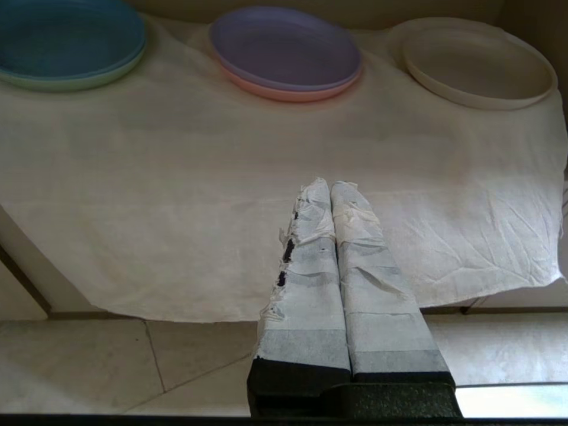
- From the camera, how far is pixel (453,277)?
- 0.515 m
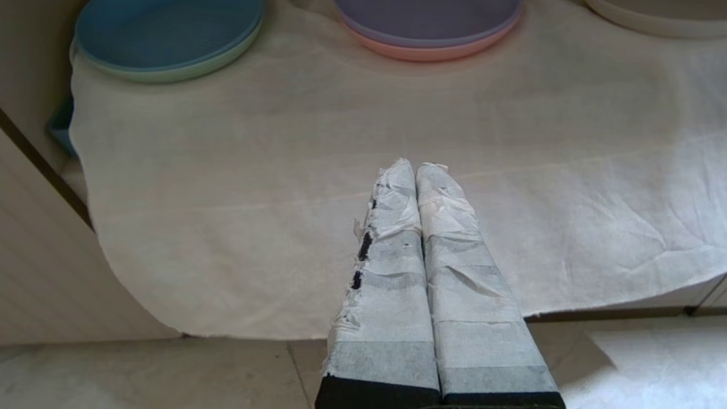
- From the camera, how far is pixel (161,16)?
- 0.539 m
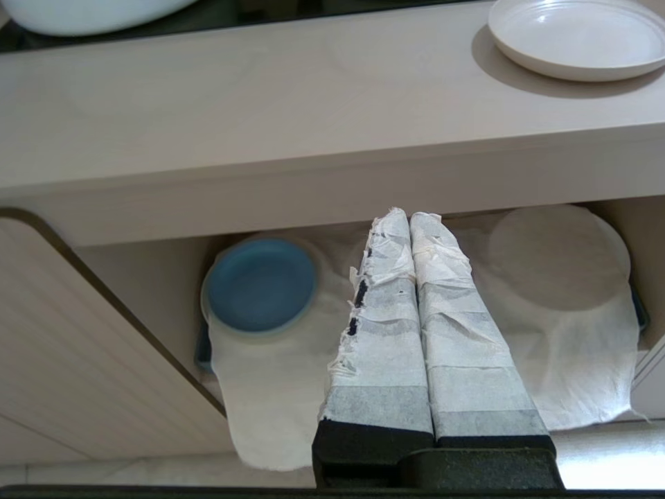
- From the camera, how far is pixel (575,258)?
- 0.781 m
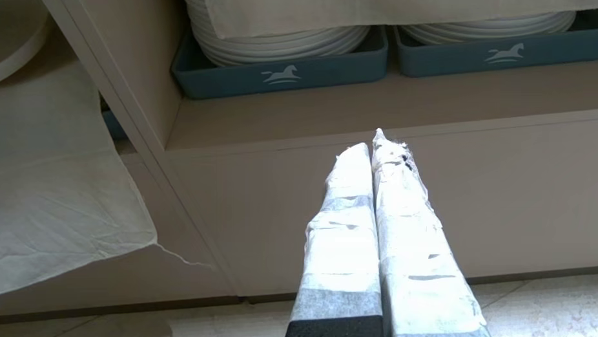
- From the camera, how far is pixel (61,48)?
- 0.499 m
